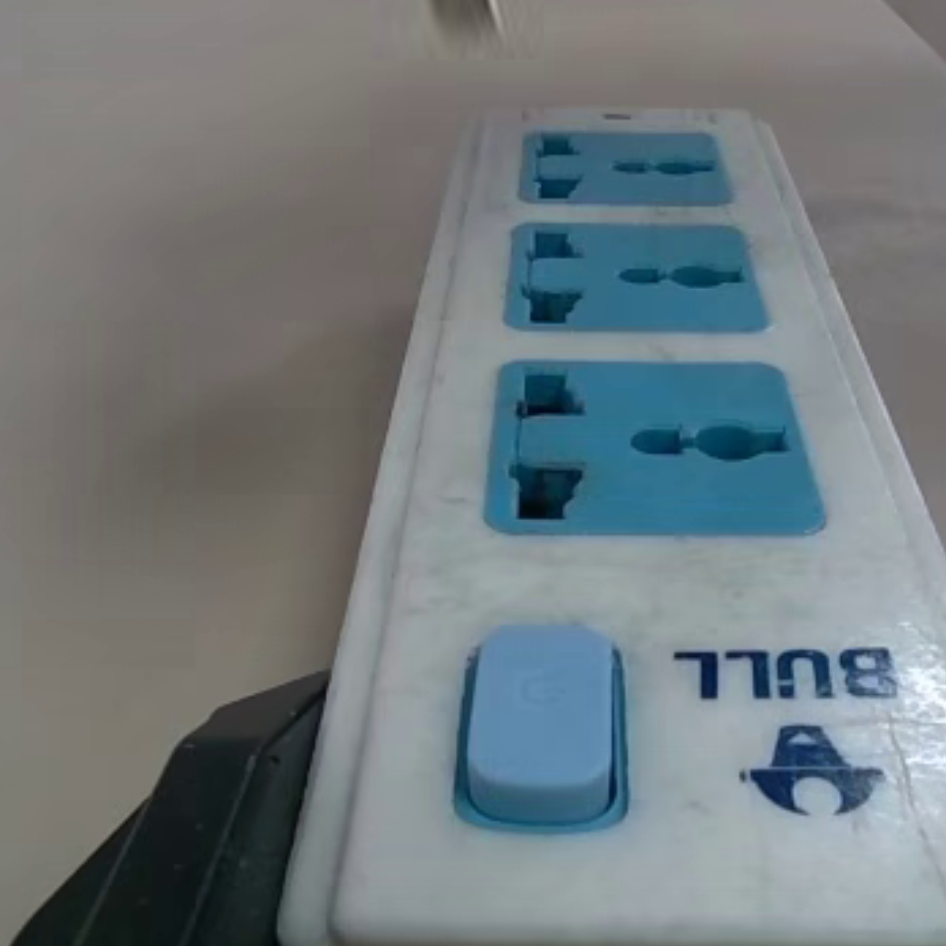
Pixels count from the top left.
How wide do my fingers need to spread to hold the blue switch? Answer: 1.2 centimeters
